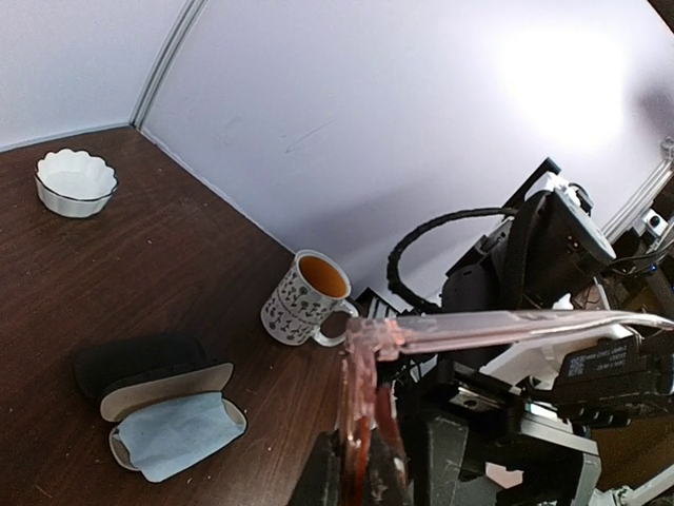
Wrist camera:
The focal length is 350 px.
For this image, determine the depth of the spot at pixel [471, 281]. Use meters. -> 0.227 meters.
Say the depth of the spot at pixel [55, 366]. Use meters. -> 0.274 meters.
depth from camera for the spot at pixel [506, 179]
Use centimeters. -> 65.7 centimeters.
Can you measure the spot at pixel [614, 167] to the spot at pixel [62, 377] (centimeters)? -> 97.7 centimeters.
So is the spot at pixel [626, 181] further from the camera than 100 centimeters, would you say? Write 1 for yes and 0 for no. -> 0
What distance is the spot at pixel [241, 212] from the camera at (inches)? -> 31.1 inches.
